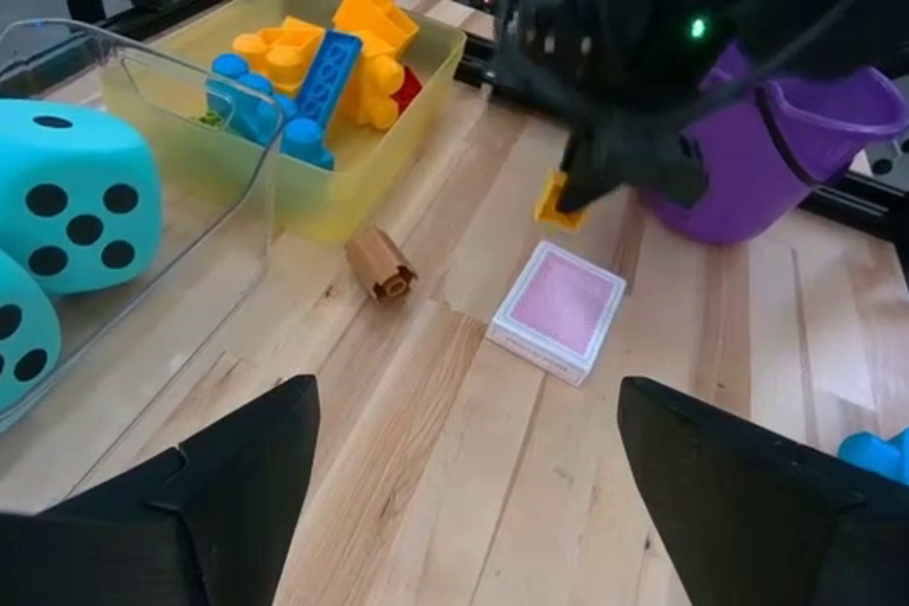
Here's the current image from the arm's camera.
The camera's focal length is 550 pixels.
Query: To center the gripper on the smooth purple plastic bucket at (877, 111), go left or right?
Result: Right
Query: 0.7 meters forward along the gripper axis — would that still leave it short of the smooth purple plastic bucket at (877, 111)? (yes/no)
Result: No
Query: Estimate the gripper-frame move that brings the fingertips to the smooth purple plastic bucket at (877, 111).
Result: 0.311 meters right, 0.056 meters up, 0.314 meters forward
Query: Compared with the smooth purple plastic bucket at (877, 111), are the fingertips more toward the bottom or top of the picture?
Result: Bottom
